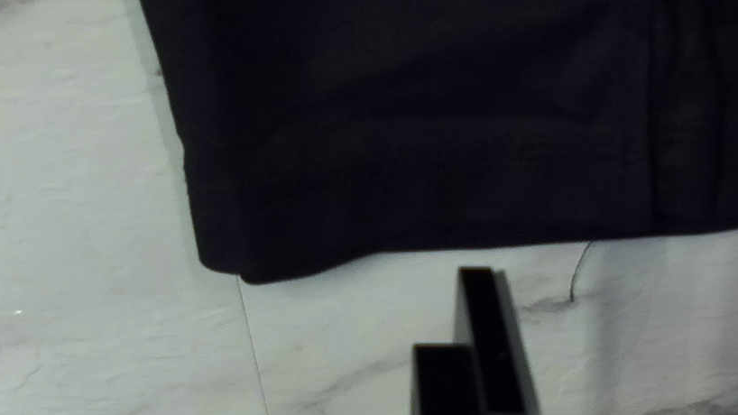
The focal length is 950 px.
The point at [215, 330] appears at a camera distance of 0.26 m.
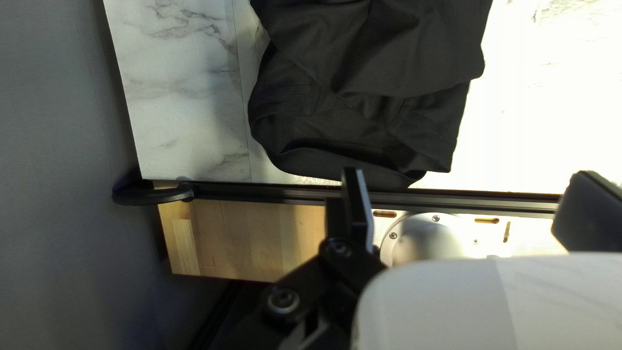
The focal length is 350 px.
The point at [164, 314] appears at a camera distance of 0.59 m.
